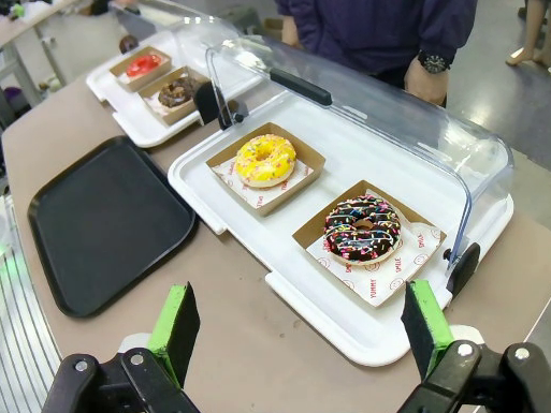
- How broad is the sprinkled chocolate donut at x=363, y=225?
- 92mm
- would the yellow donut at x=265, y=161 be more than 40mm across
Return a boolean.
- true
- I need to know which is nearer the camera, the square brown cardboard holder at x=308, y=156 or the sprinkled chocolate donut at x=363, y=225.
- the sprinkled chocolate donut
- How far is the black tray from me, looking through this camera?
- 562mm
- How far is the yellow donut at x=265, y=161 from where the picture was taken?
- 564mm
